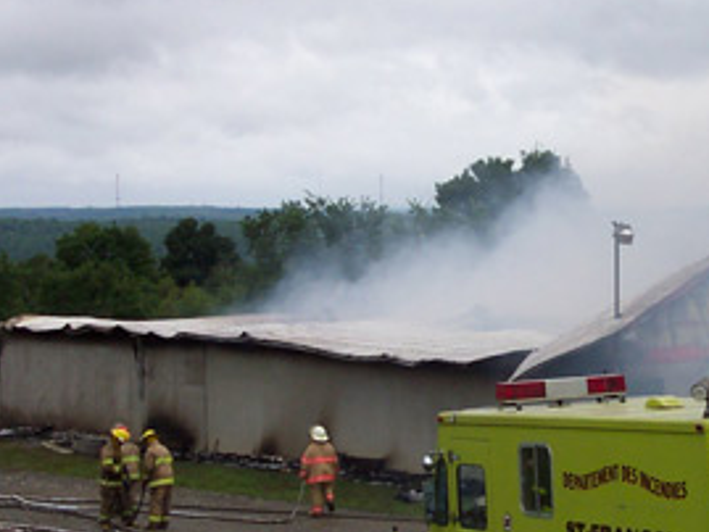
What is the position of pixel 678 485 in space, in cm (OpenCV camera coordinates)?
(239, 162, 1063)

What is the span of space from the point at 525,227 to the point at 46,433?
17.9m

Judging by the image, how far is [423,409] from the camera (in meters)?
29.8

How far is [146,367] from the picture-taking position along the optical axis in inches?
1504

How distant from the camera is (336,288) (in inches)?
2225

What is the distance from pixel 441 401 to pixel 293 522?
440cm

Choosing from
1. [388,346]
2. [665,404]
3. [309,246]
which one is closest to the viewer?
[665,404]

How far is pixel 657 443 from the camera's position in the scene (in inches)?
429

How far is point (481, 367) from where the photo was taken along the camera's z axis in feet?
92.4

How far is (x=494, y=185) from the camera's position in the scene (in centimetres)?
7521

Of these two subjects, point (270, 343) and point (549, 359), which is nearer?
point (549, 359)

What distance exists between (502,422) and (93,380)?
93.9 feet

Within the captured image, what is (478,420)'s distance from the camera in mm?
13205

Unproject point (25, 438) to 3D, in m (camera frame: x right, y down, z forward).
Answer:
(-9.14, 4.84, 41.89)

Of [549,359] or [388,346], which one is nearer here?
[549,359]

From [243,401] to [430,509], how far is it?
2142cm

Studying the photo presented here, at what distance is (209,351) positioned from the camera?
36.0 meters

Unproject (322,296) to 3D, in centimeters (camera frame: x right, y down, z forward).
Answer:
(-121, 120, 5778)

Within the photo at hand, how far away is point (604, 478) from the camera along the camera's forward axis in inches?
451

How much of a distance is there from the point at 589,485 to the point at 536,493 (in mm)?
824

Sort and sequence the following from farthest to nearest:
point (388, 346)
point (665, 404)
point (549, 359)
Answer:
point (388, 346), point (549, 359), point (665, 404)

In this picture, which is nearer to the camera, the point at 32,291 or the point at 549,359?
the point at 549,359

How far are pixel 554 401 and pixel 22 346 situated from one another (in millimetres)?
31960
